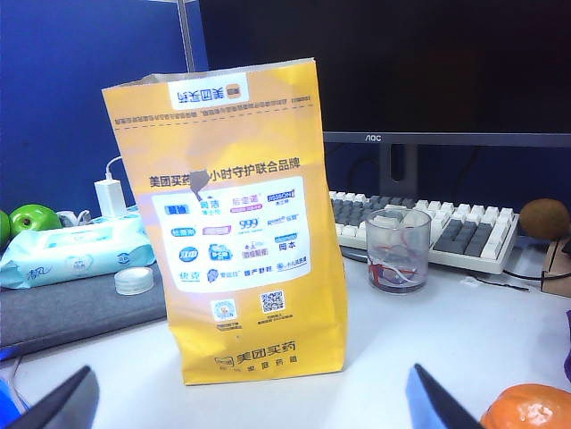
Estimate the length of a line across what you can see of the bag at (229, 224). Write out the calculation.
Real span ≈ 14.8 cm
Edges: (149, 236), (331, 211)
Span in pixels = √((331 - 149)² + (236 - 211)²) = 184 px
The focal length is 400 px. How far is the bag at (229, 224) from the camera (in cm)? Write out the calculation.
Depth = focal length · real span / span in pixels = 400 · 14.8 / 184 = 32.2 cm
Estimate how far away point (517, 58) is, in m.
0.46
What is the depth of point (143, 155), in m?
0.30
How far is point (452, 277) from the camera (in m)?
0.54
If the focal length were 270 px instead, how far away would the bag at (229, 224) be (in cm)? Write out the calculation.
Depth = focal length · real span / span in pixels = 270 · 14.8 / 184 = 21.7 cm
